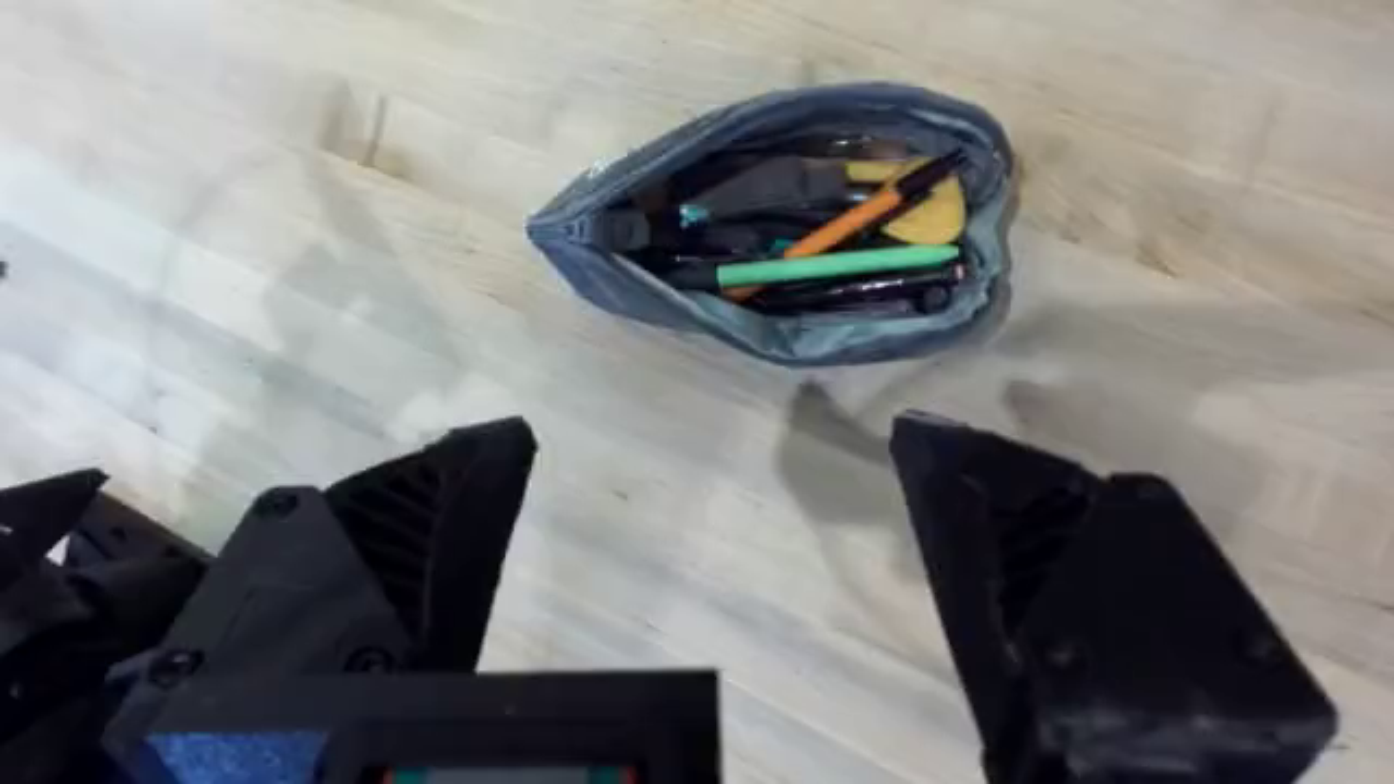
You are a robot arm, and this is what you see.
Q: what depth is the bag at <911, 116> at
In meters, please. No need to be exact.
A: About 0.32 meters.
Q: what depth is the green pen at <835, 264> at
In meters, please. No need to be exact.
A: About 0.37 meters.
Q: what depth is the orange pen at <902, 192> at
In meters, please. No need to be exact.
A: About 0.36 meters.
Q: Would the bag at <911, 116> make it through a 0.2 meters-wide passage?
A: Yep.
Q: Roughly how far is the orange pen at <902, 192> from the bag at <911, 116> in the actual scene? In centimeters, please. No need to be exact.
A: Straight line: 4 centimeters.
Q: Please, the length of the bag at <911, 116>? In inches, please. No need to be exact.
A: Around 9 inches, longest side.
